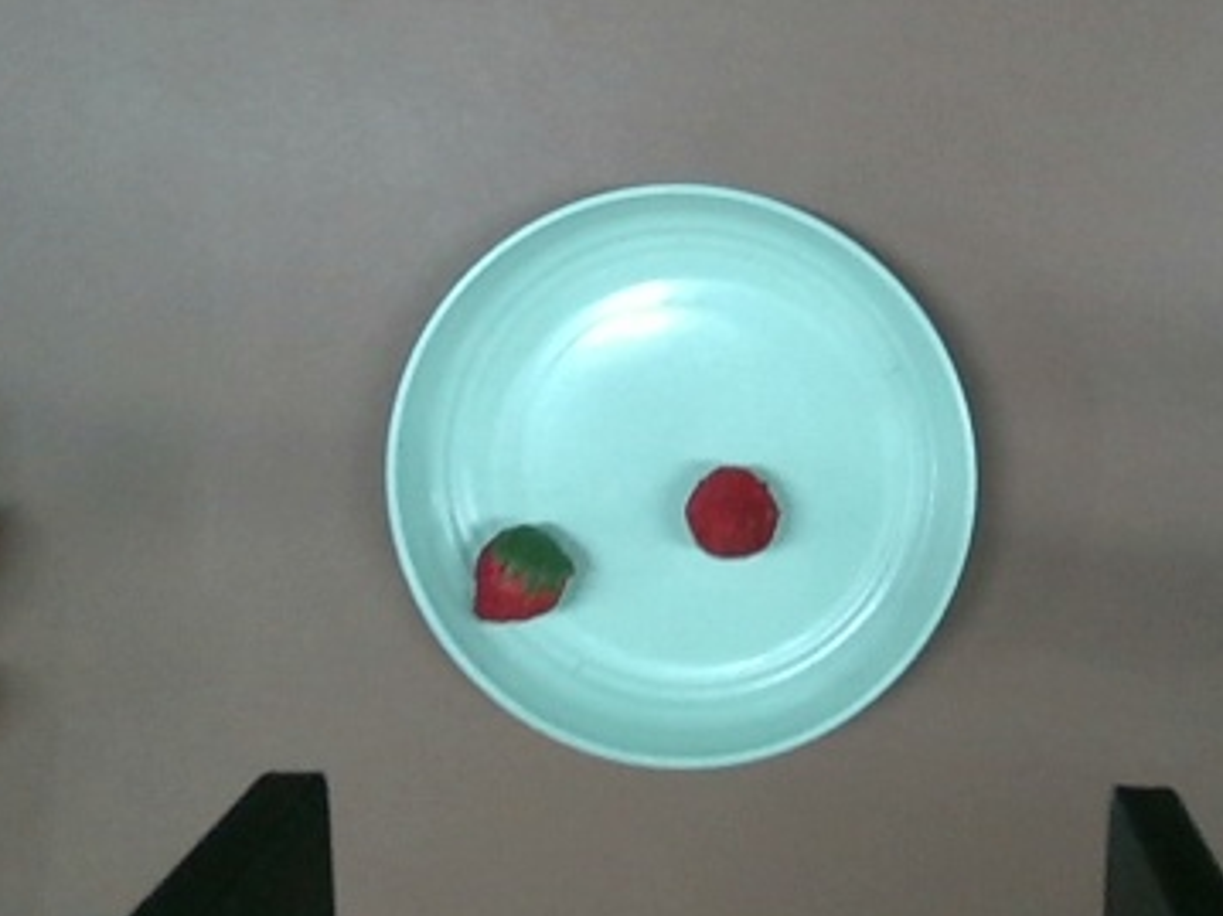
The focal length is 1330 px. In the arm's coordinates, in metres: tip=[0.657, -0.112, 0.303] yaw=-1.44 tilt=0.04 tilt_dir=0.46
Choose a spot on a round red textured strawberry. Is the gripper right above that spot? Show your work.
Round red textured strawberry: at (730, 509)
Going straight down, the gripper lands at: (787, 497)
Error right in the picture: about -0.018 m
Error up in the picture: about -0.002 m
Picture right, in the arm's axes = (cos(yaw), sin(yaw)) = (cos(-1.44), sin(-1.44)) = (0.130, -0.991)
Picture up, in the arm's axes = (-sin(yaw), cos(yaw)) = (0.991, 0.130)
Move = error right * picture right + error up * picture up = -0.018 * (0.130, -0.991) + (-0.002) * (0.991, 0.130) = (-0.004, 0.018) m
New position = tip + move = (0.657, -0.112) + (-0.004, 0.018) = (0.653, -0.094) m
Length of the move = sqrt((-0.004)^2 + 0.018^2) = 0.018 m
Lined up (within 0.02 m)? 0.018 < 0.02, so yes
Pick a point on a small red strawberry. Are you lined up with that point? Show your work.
Small red strawberry: at (526, 570)
Going straight down, the gripper lands at: (787, 497)
Error right in the picture: about -0.088 m
Error up in the picture: about -0.021 m
Picture right, in the arm's axes = (cos(yaw), sin(yaw)) = (cos(-1.44), sin(-1.44)) = (0.130, -0.991)
Picture up, in the arm's axes = (-sin(yaw), cos(yaw)) = (0.991, 0.130)
Move = error right * picture right + error up * picture up = -0.088 * (0.130, -0.991) + (-0.021) * (0.991, 0.130) = (-0.032, 0.084) m
New position = tip + move = (0.657, -0.112) + (-0.032, 0.084) = (0.625, -0.028) m
Length of the move = sqrt((-0.032)^2 + 0.084^2) = 0.090 m
Lined up (within 0.02 m)? 0.090 >= 0.02, so no
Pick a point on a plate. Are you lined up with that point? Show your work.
Plate: at (662, 332)
Going straight down, the gripper lands at: (787, 497)
Error right in the picture: about -0.042 m
Error up in the picture: about 0.058 m
Picture right, in the arm's axes = (cos(yaw), sin(yaw)) = (cos(-1.44), sin(-1.44)) = (0.130, -0.991)
Picture up, in the arm's axes = (-sin(yaw), cos(yaw)) = (0.991, 0.130)
Move = error right * picture right + error up * picture up = -0.042 * (0.130, -0.991) + 0.058 * (0.991, 0.130) = (0.052, 0.049) m
New position = tip + move = (0.657, -0.112) + (0.052, 0.049) = (0.709, -0.063) m
Length of the move = sqrt(0.052^2 + 0.049^2) = 0.071 m
Lined up (within 0.02 m)? 0.071 >= 0.02, so no
